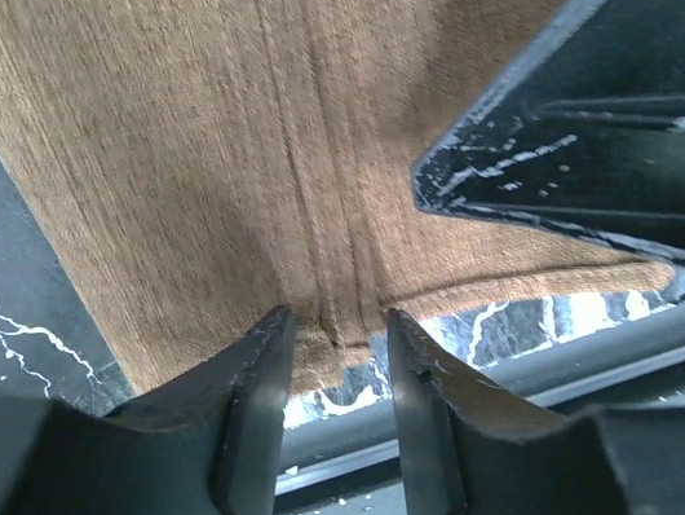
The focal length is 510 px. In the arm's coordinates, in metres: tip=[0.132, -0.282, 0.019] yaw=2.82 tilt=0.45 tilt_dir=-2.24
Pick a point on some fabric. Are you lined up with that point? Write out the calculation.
Fabric: at (210, 113)
Where the gripper would land: (337, 313)
Gap right in the image ~ -0.032 m
Gap up in the image ~ 0.059 m
Image right, in the arm's axes = (cos(yaw), sin(yaw)) = (cos(2.82), sin(2.82)) = (-0.949, 0.316)
Image up, in the arm's axes = (-sin(yaw), cos(yaw)) = (-0.316, -0.949)
Move = gap right * image right + gap up * image up = -0.032 * (-0.949, 0.316) + 0.059 * (-0.316, -0.949) = (0.012, -0.066) m
Target = tip + move = (0.132, -0.282) + (0.012, -0.066) = (0.144, -0.348) m
Distance to move = sqrt(0.012**2 + (-0.066)**2) = 0.067 m
Lined up (within 0.02 m)? 0.067 >= 0.02, so no
